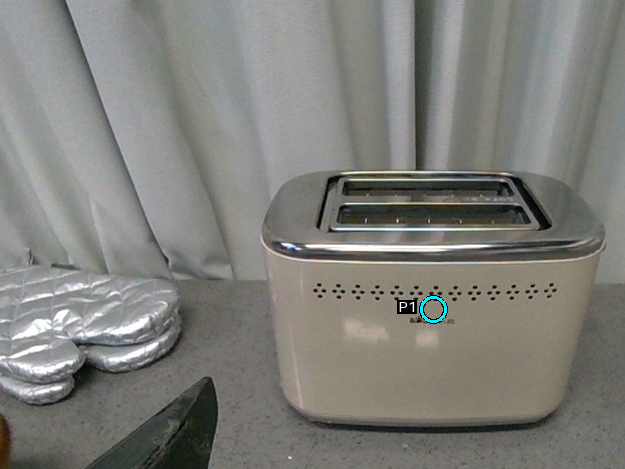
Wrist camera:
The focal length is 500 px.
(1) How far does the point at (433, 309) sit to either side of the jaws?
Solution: 34 millimetres to the right.
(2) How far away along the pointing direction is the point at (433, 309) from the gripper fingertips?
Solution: Roughly 222 millimetres ahead of the tips.
